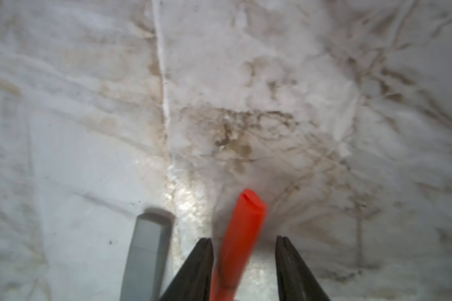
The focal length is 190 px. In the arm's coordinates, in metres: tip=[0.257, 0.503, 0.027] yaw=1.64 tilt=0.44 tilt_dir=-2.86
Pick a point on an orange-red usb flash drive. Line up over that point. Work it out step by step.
Orange-red usb flash drive: pixel (249, 214)
Where the gripper would land: (246, 247)
Error right in the picture: about 0.002 m
Error up in the picture: about 0.017 m
Picture right, in the arm's axes = (cos(yaw), sin(yaw)) = (cos(1.64), sin(1.64)) = (-0.069, 0.998)
Picture up, in the arm's axes = (-sin(yaw), cos(yaw)) = (-0.998, -0.069)
Move = error right * picture right + error up * picture up = 0.002 * (-0.069, 0.998) + 0.017 * (-0.998, -0.069) = (-0.017, 0.001) m
Goal = tip + move = (0.257, 0.503) + (-0.017, 0.001) = (0.240, 0.504) m
Distance to move = sqrt((-0.017)^2 + 0.001^2) = 0.017 m
Lined up to begin with (within 0.02 m)? 0.017 < 0.02, so yes
